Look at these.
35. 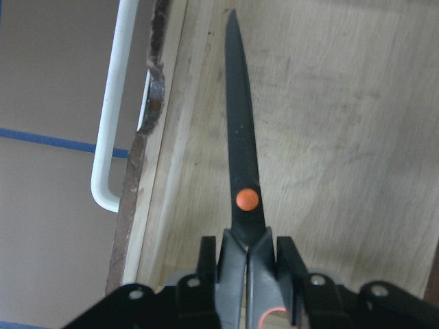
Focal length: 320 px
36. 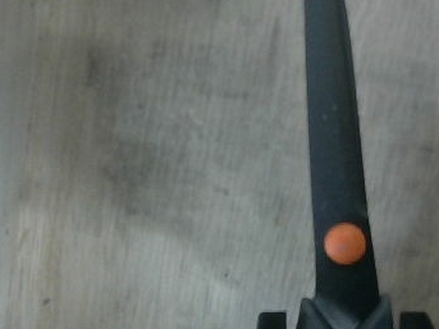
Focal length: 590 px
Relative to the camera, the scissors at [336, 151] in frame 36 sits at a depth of 14 cm.
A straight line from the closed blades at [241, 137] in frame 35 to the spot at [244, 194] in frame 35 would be 3 cm long.
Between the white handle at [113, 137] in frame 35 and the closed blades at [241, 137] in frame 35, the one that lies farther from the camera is the white handle.
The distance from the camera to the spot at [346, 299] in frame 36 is 14 cm.
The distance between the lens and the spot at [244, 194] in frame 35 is 14 cm.
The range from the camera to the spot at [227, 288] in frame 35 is 14 cm.
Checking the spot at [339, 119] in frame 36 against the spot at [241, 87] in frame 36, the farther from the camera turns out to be the spot at [241, 87] in frame 36.
